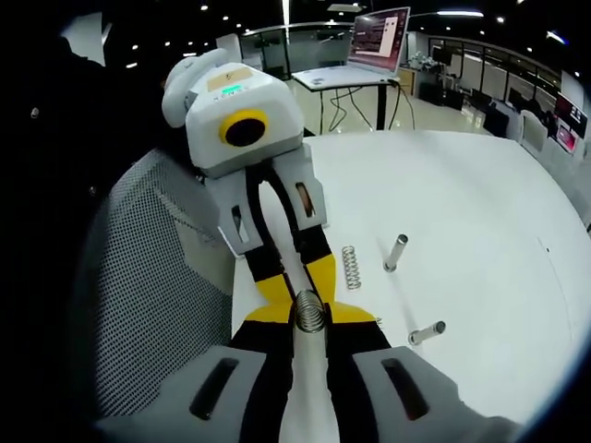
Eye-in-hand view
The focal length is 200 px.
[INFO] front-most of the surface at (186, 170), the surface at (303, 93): surface at (186, 170)
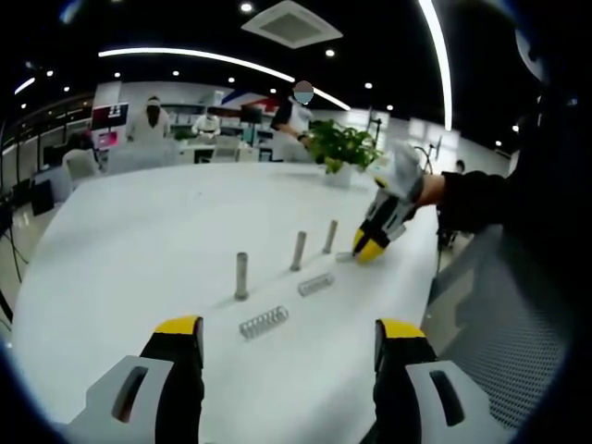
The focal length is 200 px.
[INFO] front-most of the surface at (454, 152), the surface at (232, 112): surface at (454, 152)
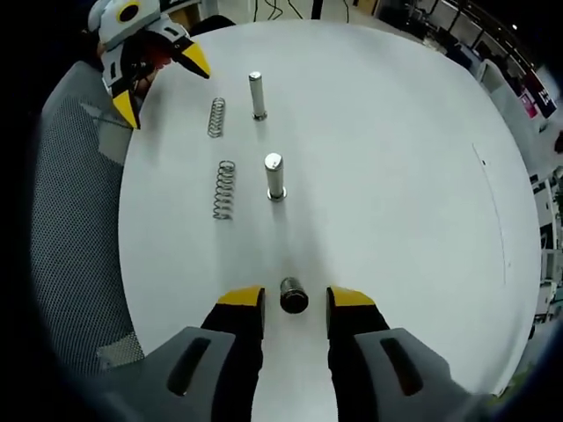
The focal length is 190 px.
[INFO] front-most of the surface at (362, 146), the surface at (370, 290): surface at (370, 290)
